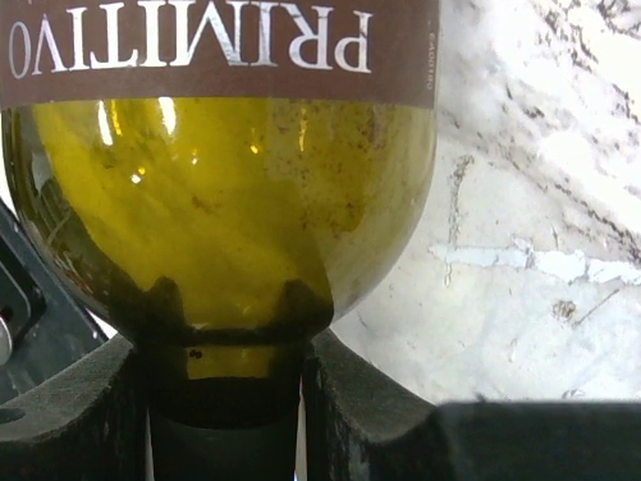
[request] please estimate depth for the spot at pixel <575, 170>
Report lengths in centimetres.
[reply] 15 cm
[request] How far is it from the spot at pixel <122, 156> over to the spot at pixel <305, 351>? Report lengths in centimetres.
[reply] 5 cm
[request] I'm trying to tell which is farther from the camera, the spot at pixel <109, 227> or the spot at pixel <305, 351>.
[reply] the spot at pixel <305, 351>
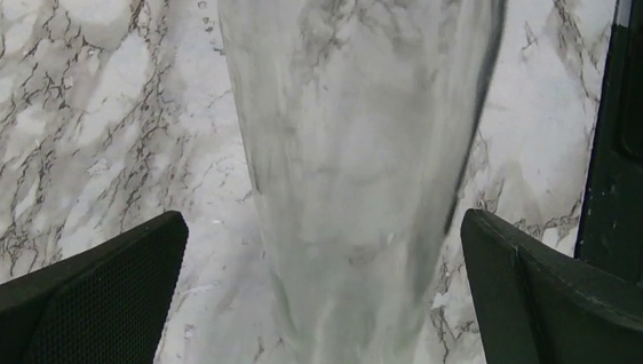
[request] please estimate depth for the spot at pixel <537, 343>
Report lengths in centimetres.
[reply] 9 cm
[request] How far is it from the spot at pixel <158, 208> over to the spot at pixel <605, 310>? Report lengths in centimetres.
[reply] 24 cm
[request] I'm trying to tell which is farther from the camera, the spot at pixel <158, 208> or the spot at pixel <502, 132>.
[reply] the spot at pixel <502, 132>
